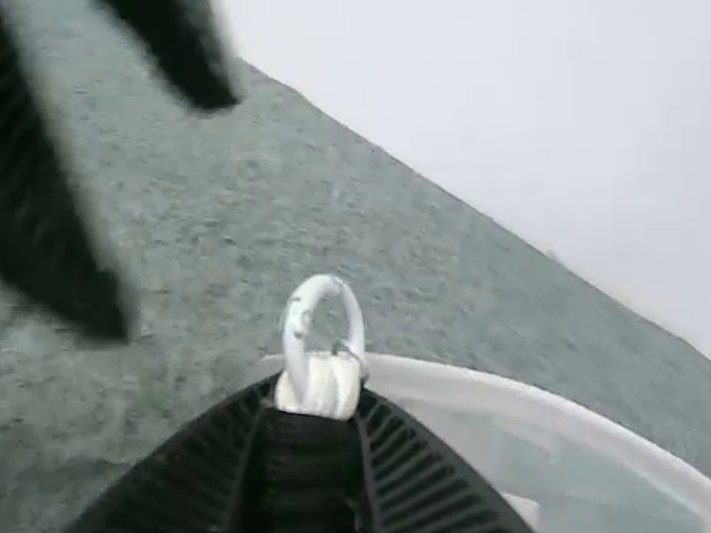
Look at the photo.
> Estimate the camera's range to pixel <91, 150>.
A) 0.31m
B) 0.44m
B
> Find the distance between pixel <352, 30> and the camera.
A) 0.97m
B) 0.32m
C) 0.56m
C
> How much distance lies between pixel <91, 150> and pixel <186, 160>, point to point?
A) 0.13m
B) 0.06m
B
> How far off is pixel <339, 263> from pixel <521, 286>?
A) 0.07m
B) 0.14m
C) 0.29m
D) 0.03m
B
